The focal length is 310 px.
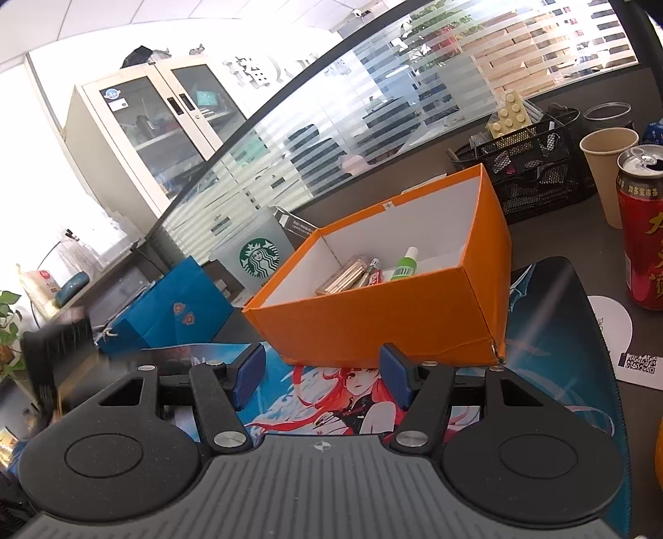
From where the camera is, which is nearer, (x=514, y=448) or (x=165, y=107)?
(x=514, y=448)

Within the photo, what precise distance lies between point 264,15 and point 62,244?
3.04m

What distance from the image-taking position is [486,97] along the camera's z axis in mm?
358

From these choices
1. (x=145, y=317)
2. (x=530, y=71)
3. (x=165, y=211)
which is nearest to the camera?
(x=530, y=71)

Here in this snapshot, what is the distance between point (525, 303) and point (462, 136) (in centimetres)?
29.6

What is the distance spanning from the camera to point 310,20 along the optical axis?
2.98m

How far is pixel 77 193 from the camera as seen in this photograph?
1.01 meters

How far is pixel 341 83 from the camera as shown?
446 millimetres

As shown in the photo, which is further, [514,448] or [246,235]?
[246,235]

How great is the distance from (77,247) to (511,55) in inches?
52.41

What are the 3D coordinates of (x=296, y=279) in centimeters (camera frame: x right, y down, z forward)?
(-3.5, 0.4, 44.9)

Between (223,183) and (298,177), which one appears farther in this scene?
(223,183)

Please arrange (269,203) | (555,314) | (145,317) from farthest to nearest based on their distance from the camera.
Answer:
(269,203) > (145,317) > (555,314)

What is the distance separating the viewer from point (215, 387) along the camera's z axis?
0.250ft

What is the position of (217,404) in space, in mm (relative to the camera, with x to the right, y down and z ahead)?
(-25, 31, 68)

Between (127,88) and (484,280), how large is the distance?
1.43 metres

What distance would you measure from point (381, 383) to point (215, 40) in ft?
9.18

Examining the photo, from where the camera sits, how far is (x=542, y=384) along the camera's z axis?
172 mm

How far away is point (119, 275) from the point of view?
1.15 m

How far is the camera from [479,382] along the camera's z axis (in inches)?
3.17

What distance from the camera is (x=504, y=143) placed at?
0.35 meters

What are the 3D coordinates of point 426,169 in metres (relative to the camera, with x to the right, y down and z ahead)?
(0.175, -0.177, 0.471)

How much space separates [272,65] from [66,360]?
2947 millimetres
